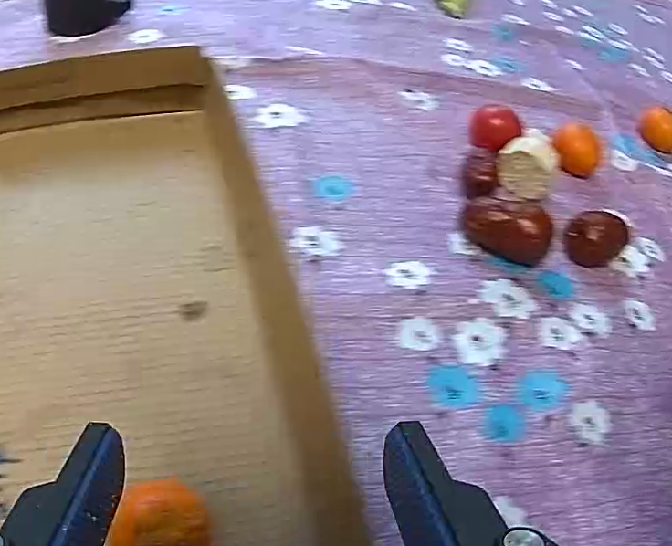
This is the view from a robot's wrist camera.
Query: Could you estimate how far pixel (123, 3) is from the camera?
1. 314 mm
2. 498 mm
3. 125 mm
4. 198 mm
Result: 1
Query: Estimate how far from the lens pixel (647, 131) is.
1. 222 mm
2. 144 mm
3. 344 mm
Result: 3
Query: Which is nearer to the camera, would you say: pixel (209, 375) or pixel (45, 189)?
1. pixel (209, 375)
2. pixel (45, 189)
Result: 1
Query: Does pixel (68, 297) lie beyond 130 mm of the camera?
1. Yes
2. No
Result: 1
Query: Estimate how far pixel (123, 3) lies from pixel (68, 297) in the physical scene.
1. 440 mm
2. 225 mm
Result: 2
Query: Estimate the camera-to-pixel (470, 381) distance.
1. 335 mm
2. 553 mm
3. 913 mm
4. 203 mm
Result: 4
